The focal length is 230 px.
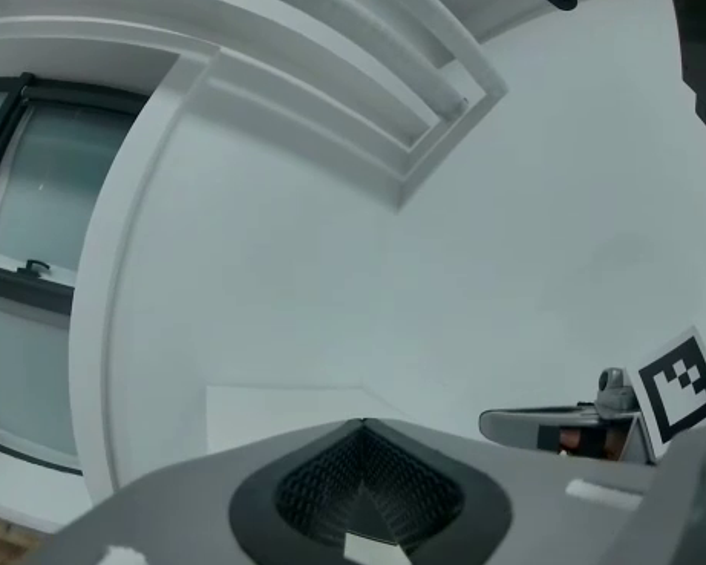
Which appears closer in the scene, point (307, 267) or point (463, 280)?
point (463, 280)

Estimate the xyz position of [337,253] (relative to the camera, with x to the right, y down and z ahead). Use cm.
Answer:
(-5.7, -10.8, 85.8)

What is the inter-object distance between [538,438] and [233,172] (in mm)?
884

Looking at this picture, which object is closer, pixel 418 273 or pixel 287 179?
pixel 287 179

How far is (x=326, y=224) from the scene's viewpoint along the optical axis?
2.744 ft

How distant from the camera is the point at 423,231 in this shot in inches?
34.87

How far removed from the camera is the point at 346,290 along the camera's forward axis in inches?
34.53

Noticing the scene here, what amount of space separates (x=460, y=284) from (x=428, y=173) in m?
0.559

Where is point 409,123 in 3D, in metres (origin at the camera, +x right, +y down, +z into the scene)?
(0.254, -0.758, 0.977)

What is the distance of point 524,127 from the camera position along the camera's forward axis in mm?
613

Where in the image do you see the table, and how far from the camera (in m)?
[268, 417], 0.523 m

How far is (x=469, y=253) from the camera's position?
690 mm

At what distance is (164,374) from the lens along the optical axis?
54.8 cm

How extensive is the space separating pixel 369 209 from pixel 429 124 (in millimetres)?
524

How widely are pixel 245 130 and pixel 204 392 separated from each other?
851mm

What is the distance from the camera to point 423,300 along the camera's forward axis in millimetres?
793

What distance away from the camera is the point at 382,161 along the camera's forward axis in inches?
38.42

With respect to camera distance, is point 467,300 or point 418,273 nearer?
point 467,300
